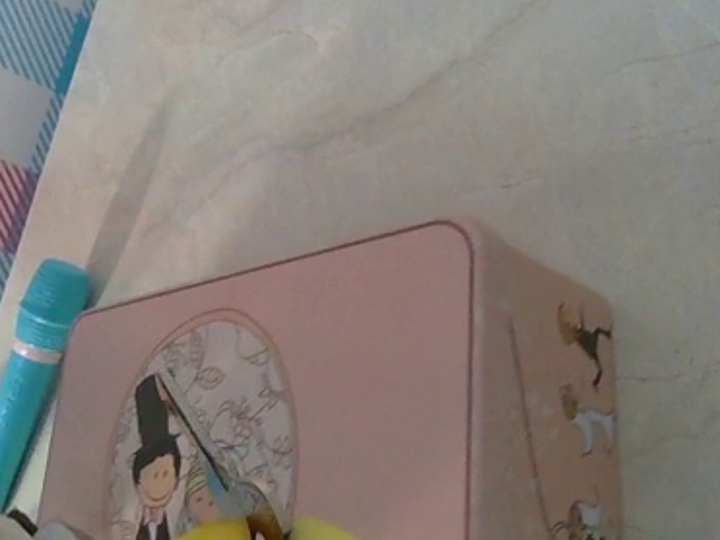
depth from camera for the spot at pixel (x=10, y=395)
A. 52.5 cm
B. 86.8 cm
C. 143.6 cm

A. 52.5 cm

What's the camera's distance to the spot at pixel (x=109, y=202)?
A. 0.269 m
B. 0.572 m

B. 0.572 m

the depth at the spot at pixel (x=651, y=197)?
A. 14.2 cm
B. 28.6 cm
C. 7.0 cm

B. 28.6 cm

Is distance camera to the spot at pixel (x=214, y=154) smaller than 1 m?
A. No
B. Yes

B. Yes

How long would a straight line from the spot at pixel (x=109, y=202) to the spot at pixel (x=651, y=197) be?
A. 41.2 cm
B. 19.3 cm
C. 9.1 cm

A. 41.2 cm

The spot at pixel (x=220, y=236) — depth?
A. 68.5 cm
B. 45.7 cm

B. 45.7 cm

